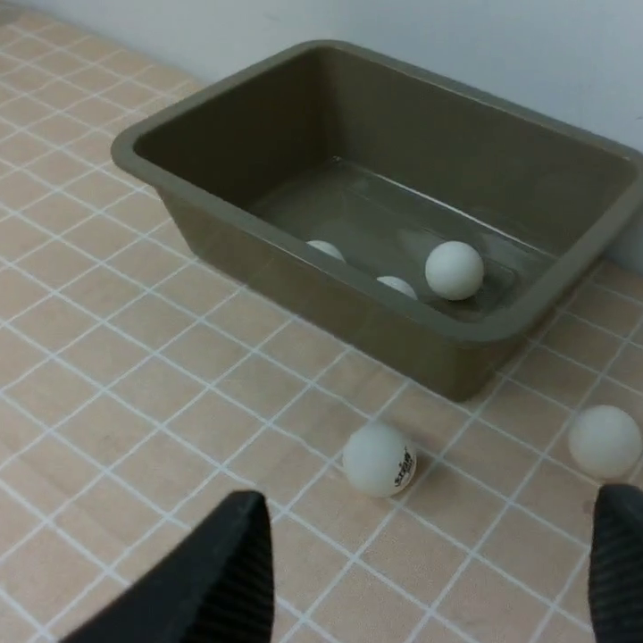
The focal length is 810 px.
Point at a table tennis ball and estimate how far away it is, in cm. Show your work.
Position in the image: (380, 461)
Endpoints: (346, 444), (411, 477)
Size in pixels = √((411 − 346)² + (477 − 444)²) = 73 px
True size ≈ 3.9 cm
Depth = focal length × true size ÷ size in pixels = 810 × 3.9 ÷ 73 = 43.3 cm
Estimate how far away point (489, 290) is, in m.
0.57
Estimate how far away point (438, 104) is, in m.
0.60
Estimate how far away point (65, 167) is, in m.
0.66
